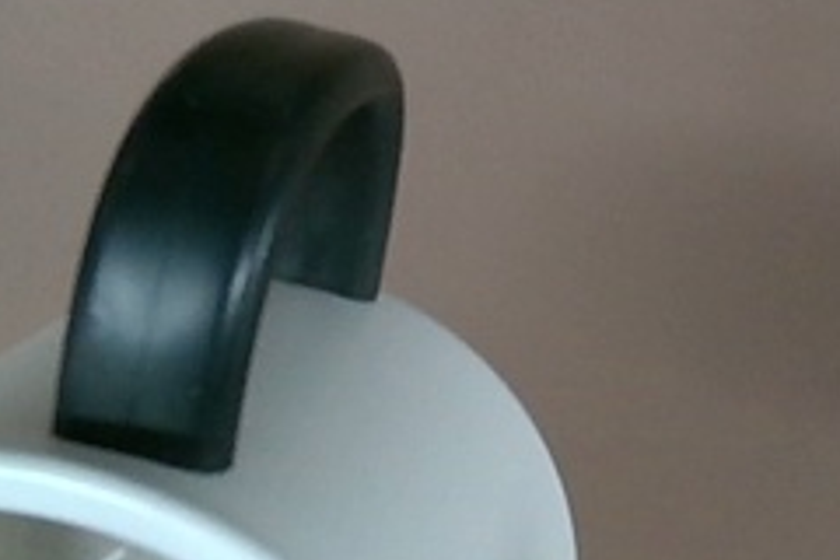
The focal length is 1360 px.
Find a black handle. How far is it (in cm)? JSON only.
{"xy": [225, 250], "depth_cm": 11.0}
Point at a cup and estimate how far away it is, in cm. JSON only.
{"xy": [309, 512], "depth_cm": 11.9}
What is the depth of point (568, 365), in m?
0.489
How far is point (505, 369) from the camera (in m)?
0.489
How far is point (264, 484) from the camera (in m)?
0.118
